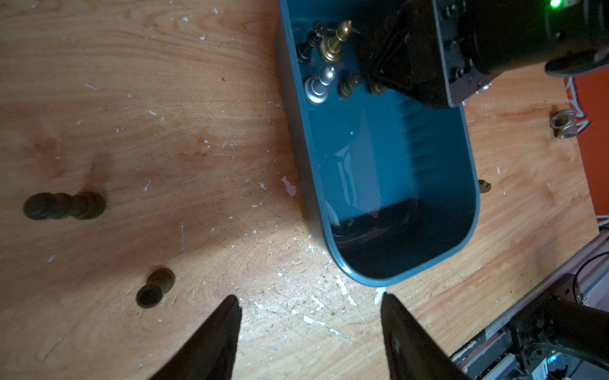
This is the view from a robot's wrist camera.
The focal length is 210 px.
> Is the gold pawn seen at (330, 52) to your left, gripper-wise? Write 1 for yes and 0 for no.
0
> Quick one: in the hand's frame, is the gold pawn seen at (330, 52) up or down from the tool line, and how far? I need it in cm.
In end-effector coordinates, the vertical delta from the gripper's pointing axis to the gold pawn seen at (330, 52) is 10.2 centimeters up.
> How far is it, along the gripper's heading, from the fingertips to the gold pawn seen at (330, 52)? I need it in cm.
The remaining forward travel before the fingers are even with the gold pawn seen at (330, 52) is 18.5 centimeters.
